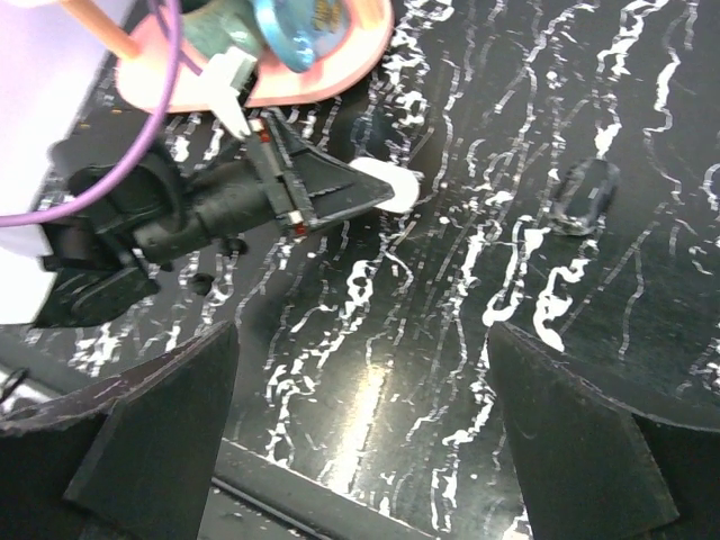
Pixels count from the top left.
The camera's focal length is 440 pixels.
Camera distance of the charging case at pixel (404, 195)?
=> 38.5 cm
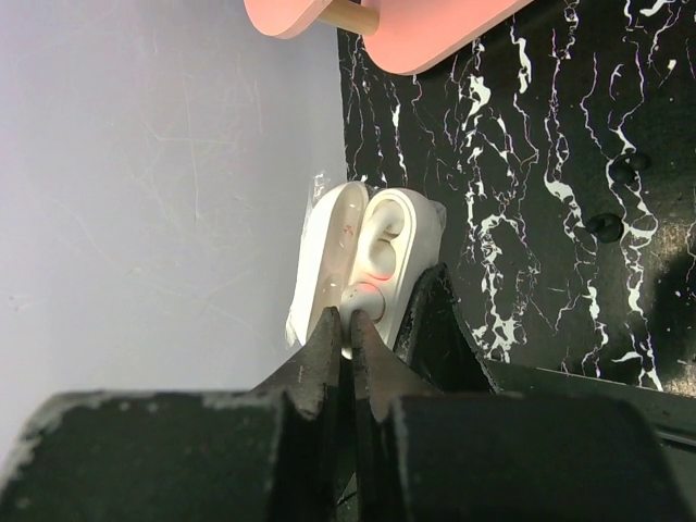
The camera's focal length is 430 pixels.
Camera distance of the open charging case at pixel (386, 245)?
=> 14.7 cm
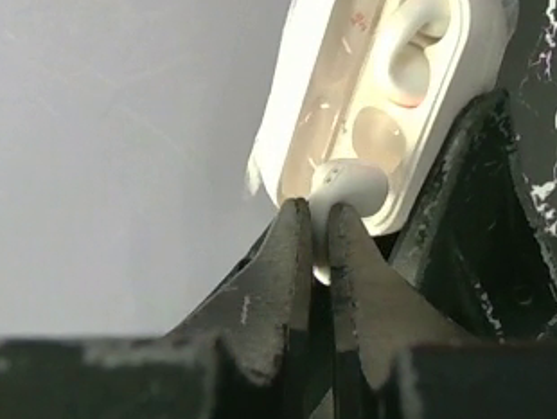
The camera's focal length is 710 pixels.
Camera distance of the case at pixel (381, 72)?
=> 15.1 cm
